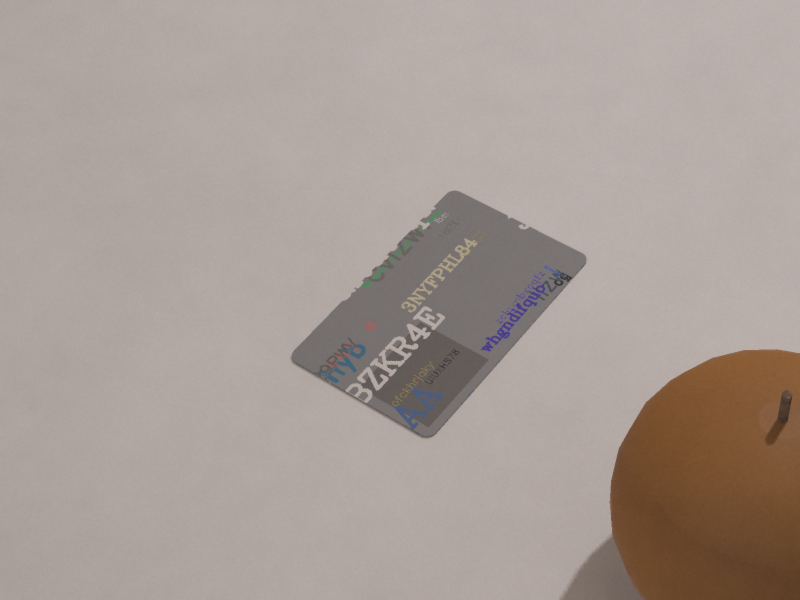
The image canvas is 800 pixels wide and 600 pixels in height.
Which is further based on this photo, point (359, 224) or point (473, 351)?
point (359, 224)

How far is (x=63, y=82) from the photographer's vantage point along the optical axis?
635 mm

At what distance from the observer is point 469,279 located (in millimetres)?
565

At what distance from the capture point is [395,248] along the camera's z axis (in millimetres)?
575

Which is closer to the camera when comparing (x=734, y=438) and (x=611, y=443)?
(x=734, y=438)

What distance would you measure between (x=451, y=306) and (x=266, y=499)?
0.088 m

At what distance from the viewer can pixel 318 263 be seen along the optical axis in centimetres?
57.4

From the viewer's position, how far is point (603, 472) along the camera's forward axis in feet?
1.695

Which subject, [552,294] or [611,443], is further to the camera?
[552,294]

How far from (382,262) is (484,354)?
0.050 meters

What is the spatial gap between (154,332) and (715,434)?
198 mm

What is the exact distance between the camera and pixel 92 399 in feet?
1.783

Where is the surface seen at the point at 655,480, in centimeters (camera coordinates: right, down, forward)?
(6.3, 4.4, 44.1)

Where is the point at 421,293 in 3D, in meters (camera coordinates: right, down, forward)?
(0.007, -0.002, 0.562)

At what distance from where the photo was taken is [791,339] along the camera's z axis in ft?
1.785

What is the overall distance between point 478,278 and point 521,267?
0.047ft

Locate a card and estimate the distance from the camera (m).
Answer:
(439, 312), 0.557 m

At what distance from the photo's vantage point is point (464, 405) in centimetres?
53.5
